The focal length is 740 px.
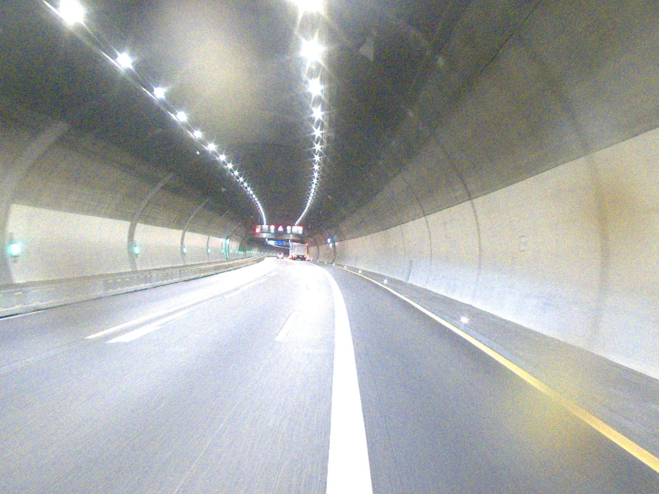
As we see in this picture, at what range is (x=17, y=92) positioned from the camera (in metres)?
23.6

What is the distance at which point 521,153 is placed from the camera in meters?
14.9

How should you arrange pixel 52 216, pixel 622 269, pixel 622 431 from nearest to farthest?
1. pixel 622 431
2. pixel 622 269
3. pixel 52 216

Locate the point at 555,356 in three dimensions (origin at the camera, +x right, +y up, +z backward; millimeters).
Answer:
(3425, -1579, -10991)

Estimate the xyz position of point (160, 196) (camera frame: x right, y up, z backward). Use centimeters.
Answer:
(-1143, 321, -5039)

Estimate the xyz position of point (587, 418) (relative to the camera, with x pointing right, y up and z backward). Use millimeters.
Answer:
(2494, -1585, -6993)

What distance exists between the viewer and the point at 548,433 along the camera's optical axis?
6384 mm

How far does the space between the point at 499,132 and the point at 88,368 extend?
982 centimetres

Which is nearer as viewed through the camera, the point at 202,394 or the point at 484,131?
the point at 202,394

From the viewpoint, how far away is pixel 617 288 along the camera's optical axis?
10.9 metres

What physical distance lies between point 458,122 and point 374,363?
938 cm

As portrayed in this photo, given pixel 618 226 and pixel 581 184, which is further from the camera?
pixel 581 184

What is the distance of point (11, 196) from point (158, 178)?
56.9 feet

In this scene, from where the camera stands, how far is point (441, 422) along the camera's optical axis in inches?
265

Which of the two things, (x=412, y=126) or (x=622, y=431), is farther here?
(x=412, y=126)

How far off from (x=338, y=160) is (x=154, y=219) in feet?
53.8

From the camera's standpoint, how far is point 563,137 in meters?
12.3

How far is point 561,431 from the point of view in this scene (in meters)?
6.48

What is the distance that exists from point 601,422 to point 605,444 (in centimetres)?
82

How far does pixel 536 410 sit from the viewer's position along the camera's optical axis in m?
7.34

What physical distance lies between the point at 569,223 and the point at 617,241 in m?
2.14

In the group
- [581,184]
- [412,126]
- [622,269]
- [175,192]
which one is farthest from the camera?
[175,192]

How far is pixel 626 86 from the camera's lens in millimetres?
9323
